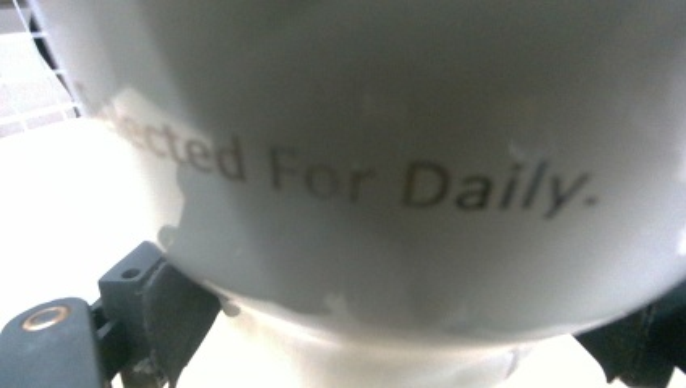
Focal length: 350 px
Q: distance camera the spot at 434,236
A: 0.044m.
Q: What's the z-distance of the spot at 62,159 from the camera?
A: 0.365m.
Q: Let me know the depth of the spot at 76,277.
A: 0.234m.
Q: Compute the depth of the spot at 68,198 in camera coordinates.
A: 0.309m.
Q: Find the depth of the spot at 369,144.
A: 0.039m.
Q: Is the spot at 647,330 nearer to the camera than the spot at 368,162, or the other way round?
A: The spot at 368,162.
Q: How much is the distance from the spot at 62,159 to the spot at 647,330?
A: 0.465m.
